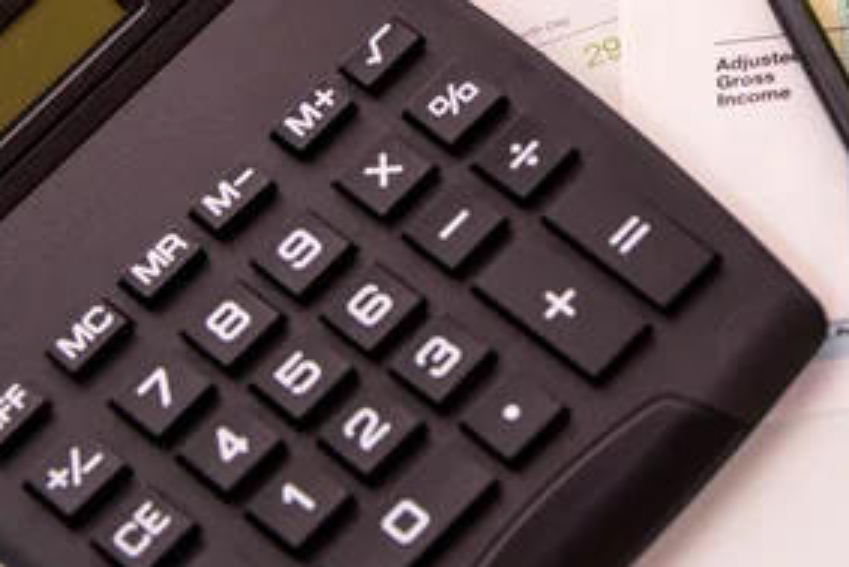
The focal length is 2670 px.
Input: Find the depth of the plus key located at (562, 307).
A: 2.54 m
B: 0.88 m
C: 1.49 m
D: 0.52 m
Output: D
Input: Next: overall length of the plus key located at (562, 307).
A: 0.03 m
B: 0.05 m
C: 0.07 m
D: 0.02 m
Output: A
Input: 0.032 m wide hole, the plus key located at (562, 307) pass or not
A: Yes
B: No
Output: A
